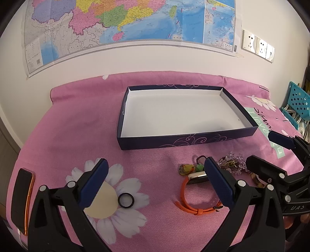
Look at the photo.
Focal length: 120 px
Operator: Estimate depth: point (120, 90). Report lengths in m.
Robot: Close to 0.381 m.
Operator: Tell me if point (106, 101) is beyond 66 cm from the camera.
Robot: no
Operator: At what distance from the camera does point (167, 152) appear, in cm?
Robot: 19.5 cm, roughly.
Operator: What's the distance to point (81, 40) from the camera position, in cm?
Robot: About 26.8 cm.
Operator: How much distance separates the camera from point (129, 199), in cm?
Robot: I'd estimate 13.6 cm.
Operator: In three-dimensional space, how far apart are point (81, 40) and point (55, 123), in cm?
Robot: Roughly 28.5 cm.
